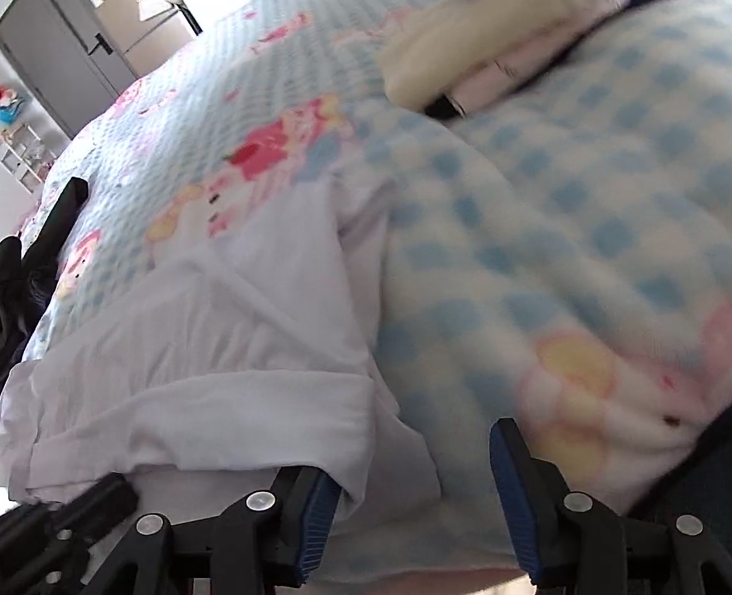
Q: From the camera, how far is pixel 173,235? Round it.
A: 0.30 m
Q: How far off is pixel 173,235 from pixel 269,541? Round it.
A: 0.29 m
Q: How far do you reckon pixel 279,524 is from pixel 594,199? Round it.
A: 0.15 m
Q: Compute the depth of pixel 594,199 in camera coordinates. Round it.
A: 0.13 m
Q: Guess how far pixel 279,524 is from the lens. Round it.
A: 0.07 m
